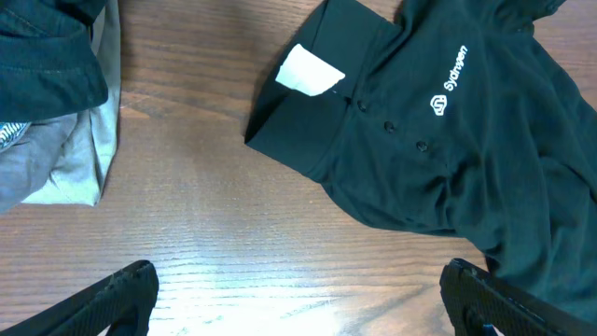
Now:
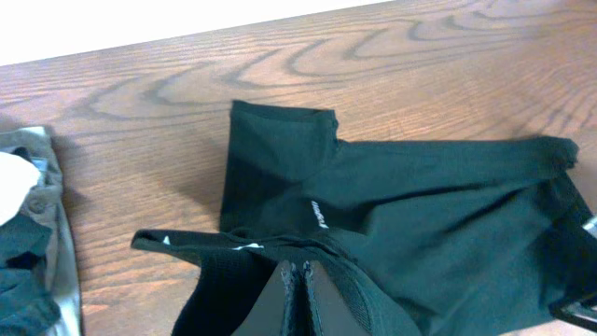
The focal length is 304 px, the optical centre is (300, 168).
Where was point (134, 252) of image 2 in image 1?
[189, 69]
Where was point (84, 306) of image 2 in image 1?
[123, 107]
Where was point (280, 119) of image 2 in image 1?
out of view
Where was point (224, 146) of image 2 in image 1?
out of view
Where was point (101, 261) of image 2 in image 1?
[149, 65]
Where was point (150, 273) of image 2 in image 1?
[201, 100]
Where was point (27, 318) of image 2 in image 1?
[73, 83]
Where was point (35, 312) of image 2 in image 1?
[83, 79]
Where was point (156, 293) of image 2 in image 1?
[203, 122]
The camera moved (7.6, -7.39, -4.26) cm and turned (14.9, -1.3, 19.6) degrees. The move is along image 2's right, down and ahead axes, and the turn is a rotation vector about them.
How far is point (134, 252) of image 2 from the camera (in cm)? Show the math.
Same point in image 1: (189, 69)
Lens distortion: small
Corrected for the turn = (189, 69) rotated by (-14.9, 1.3, -19.6) degrees = (188, 190)
Shift in y = 190 - 252 = -62 px
Pixels from centre = 190 - 168 = 22 px
Depth = (focal length · move down - pixels from centre · move ahead) / shift = (304 · (-7.39) - 22 · (-4.26)) / (-62) = (-2246.56 - (-93.72)) / (-62) = -2152.84 / (-62) = 34.7 cm
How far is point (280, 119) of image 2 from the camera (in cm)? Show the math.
Same point in image 1: out of view, so can't triangulate
Depth ≈ 41.6 cm
